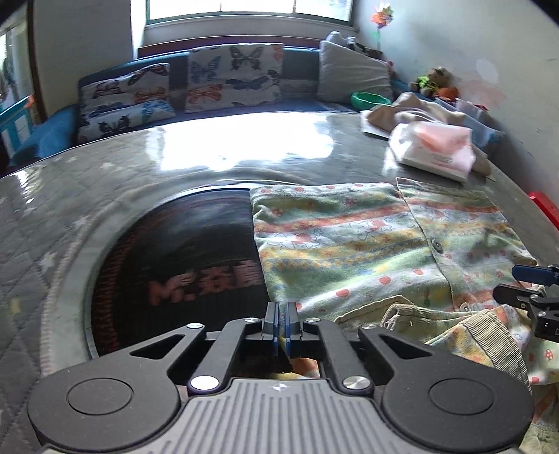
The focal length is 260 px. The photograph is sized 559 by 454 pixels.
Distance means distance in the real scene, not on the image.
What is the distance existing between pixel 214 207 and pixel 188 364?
7.47 inches

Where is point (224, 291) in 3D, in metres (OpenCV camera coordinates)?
(-0.042, 0.033, 0.184)

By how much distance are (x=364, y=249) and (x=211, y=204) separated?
15.0cm

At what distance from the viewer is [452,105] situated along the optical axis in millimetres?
1197

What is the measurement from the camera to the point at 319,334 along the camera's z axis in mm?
99

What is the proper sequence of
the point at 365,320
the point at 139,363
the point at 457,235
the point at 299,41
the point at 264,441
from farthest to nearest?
the point at 299,41 → the point at 457,235 → the point at 365,320 → the point at 139,363 → the point at 264,441

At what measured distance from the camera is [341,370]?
0.066 meters

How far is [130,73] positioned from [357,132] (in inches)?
60.54

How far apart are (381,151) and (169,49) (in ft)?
6.243

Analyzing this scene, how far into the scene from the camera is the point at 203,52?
1216 millimetres

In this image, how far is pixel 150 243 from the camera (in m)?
0.207

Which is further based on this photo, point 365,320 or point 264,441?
point 365,320

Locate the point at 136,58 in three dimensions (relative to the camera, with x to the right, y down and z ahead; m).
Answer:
(-1.016, -1.313, 1.255)

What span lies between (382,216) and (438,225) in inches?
2.82

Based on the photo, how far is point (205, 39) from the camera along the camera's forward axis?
1430mm

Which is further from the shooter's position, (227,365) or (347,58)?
(347,58)

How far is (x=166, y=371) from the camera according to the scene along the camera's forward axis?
0.200 feet

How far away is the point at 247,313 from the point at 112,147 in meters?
0.361

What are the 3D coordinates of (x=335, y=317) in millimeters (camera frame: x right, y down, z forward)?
(36, 48, 165)

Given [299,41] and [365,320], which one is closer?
[365,320]

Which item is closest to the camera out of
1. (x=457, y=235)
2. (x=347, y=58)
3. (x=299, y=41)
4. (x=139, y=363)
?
(x=139, y=363)

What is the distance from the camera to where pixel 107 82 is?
3.546 feet

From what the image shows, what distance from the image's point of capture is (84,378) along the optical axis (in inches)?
1.94
